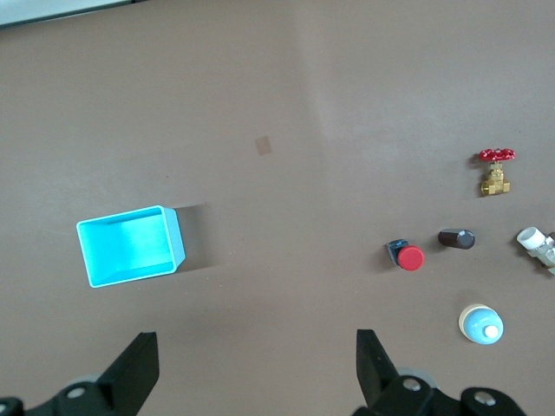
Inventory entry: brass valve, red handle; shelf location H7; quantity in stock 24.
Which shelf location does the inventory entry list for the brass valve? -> The entry lists shelf location H7.
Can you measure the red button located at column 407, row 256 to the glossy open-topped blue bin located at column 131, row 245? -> 46.6 centimetres.
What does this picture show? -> A grey-brown surface holds a bright blue open bin on the left and several small items on the right, including a brass valve with a red handle, with black gripper parts along the bottom edge.
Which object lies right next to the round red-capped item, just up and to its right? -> A short dark cylinder
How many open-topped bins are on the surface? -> One
